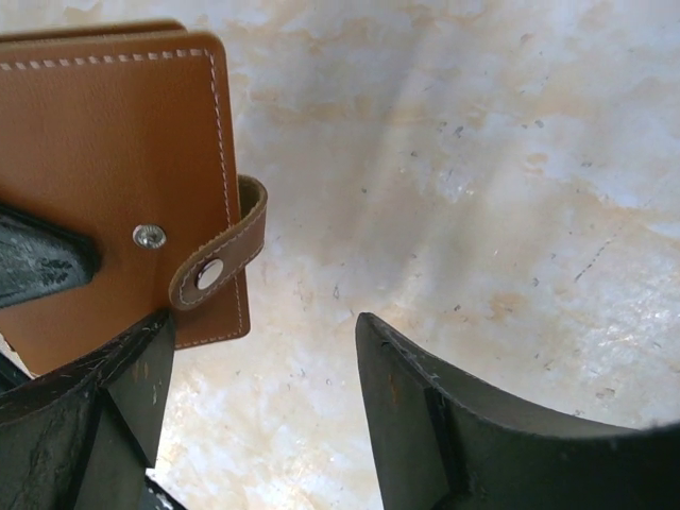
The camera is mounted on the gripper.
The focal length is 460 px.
Camera-to-brown cover at (71, 121) range? Use mm. Tell me briefly.
About 102mm.
Is the brown cover at (71, 121) left or right of the gripper, and by how much? Use mm. Tell me briefly.
Looks like 41mm left.
